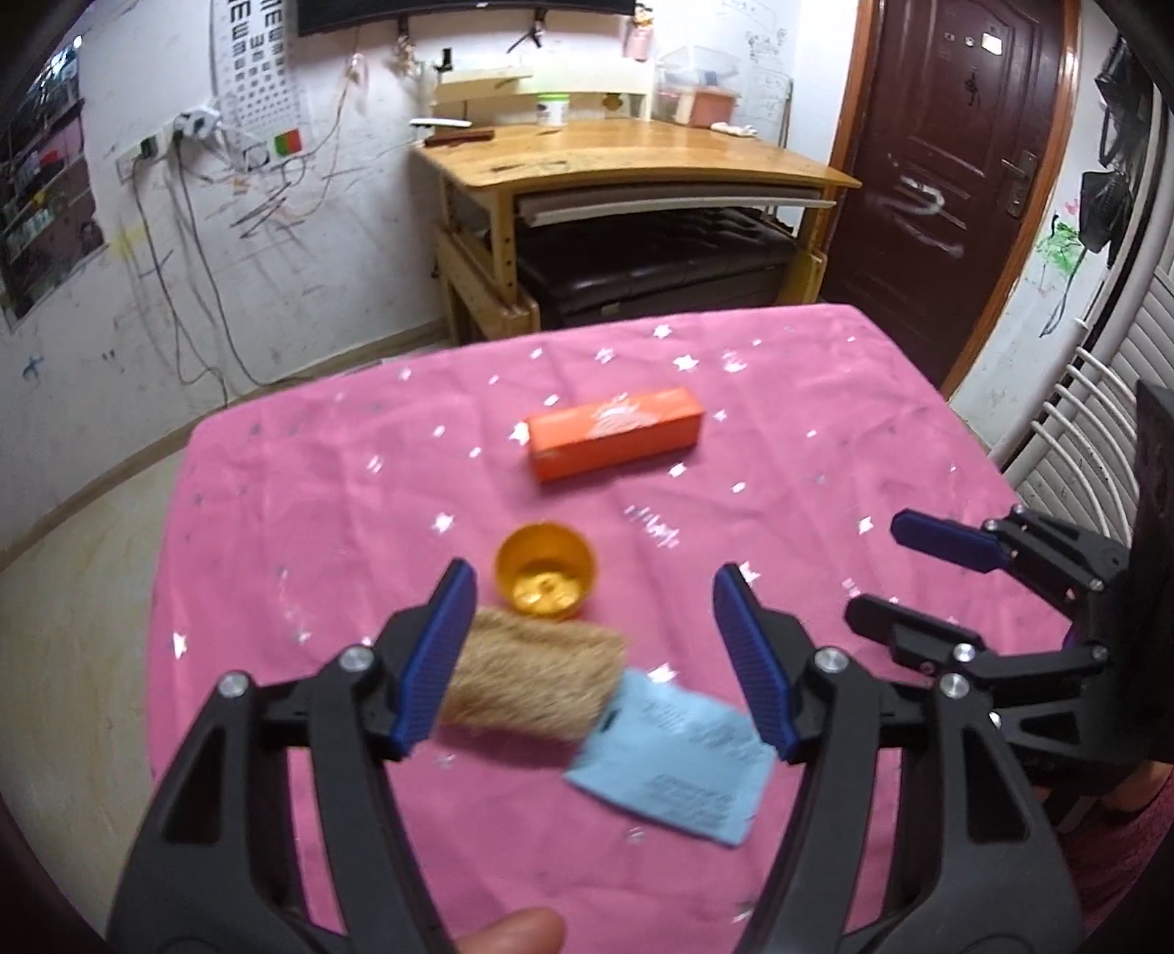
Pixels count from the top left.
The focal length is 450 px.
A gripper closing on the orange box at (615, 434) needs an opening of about 0.034 m.
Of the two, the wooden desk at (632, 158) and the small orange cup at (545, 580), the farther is the wooden desk.
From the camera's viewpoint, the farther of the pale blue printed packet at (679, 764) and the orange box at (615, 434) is the orange box.
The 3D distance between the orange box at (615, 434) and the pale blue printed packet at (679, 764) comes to 0.151 m.
